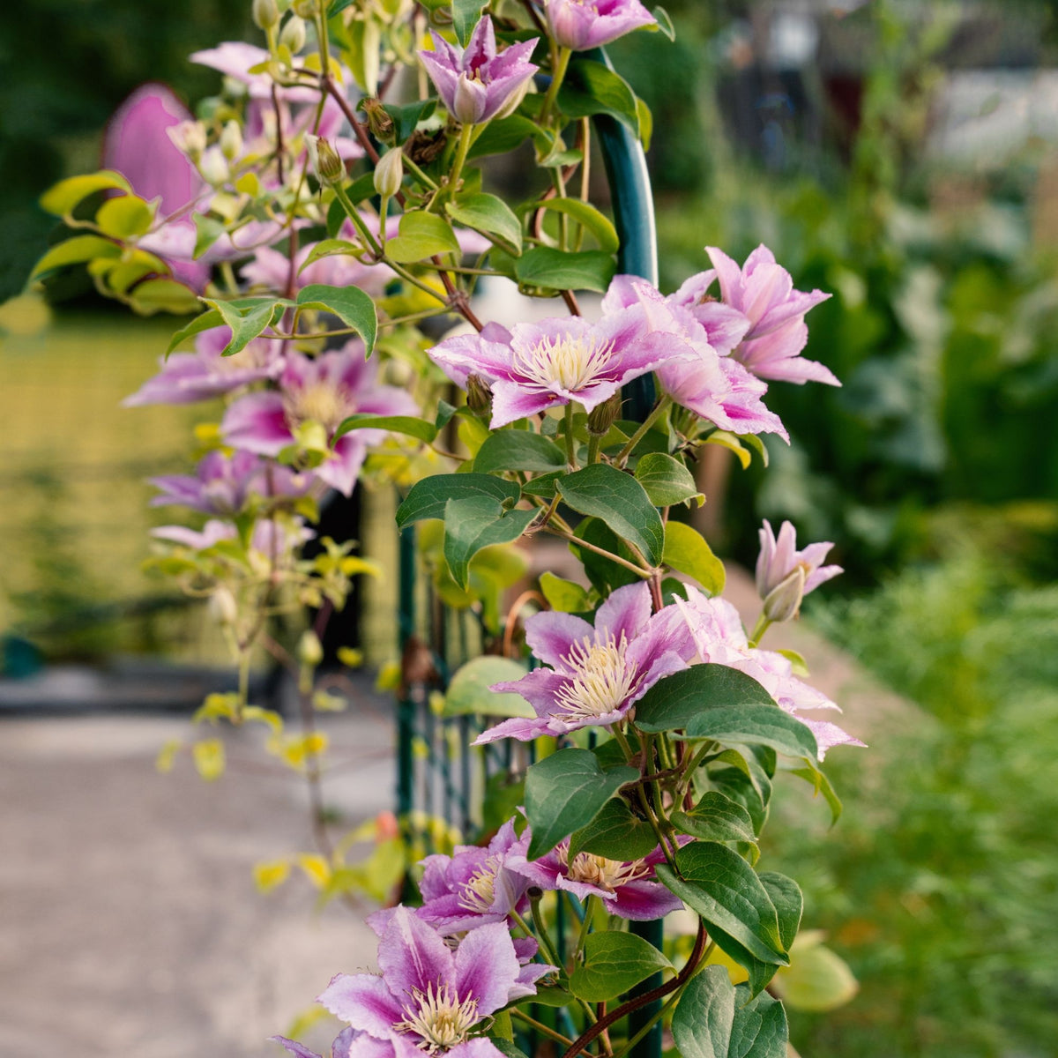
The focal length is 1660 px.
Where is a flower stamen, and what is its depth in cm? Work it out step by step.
Pixel: (597, 678)
Edge pixels: (567, 723), (624, 635)
Span in the image = √((624 - 567)² + (723 - 635)²) = 105 px
True span ≈ 4.8 cm
Depth = focal length · true span / span in the image = 1660 · 4.8 / 105 = 75.9 cm
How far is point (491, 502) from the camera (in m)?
0.767
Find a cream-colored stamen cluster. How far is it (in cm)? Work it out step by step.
Pixel: (565, 361)
Edge pixels: (514, 366), (610, 358)
Span in the image = √((610 - 514)² + (366 - 358)²) = 96 px
True span ≈ 4.4 cm
Depth = focal length · true span / span in the image = 1660 · 4.4 / 96 = 76.1 cm
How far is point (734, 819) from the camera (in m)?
0.772
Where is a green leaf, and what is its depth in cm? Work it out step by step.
Pixel: (697, 696)
Edge pixels: (636, 710), (758, 683)
Span in the image = √((758 - 636)² + (710 - 683)²) = 125 px
True span ≈ 5.5 cm
Depth = focal length · true span / span in the image = 1660 · 5.5 / 125 = 73.0 cm
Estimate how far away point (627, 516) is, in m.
0.739
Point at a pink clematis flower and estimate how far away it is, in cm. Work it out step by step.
Pixel: (554, 361)
Edge pixels: (445, 372), (689, 349)
Span in the image = √((689 - 445)² + (372 - 349)²) = 245 px
True span ≈ 11.2 cm
Depth = focal length · true span / span in the image = 1660 · 11.2 / 245 = 75.9 cm
